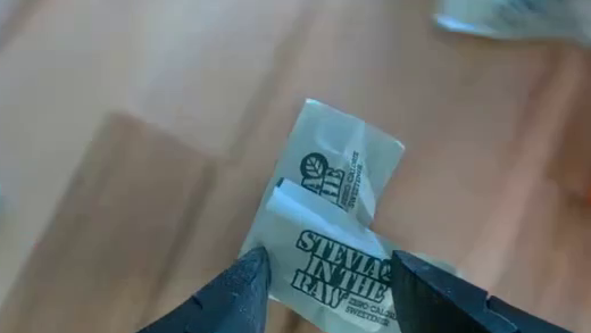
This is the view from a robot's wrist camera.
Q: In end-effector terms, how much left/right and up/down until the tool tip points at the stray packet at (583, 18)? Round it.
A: 9 cm to the right, 7 cm up
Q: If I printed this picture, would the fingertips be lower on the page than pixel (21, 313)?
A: No
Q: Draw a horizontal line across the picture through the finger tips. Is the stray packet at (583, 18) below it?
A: No
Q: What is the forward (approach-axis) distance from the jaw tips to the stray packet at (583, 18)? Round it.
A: About 4 cm
